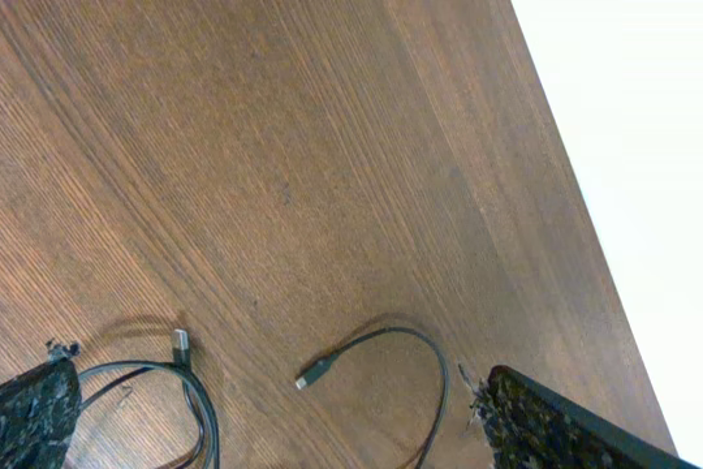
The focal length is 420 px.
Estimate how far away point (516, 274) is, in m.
0.438
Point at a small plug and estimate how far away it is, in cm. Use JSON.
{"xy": [319, 369], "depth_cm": 34.0}
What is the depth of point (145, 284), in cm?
28.2
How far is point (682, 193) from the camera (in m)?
0.400
